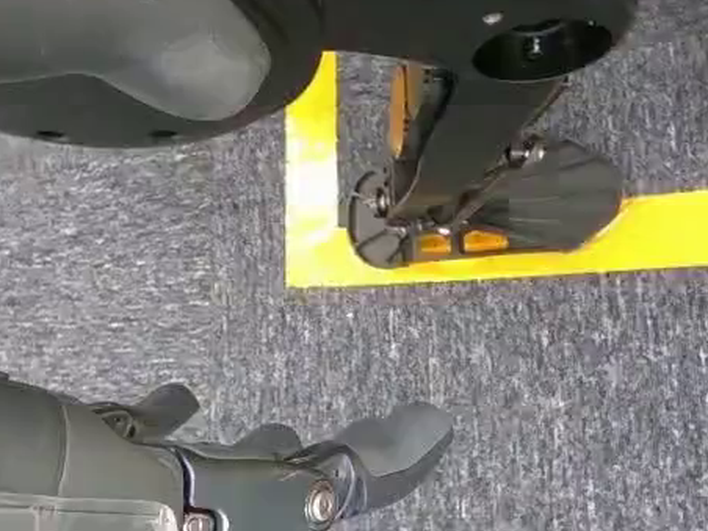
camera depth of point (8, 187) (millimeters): 900
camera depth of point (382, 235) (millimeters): 645
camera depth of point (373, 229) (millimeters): 650
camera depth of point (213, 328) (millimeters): 736
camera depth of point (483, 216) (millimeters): 598
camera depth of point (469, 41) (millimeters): 242
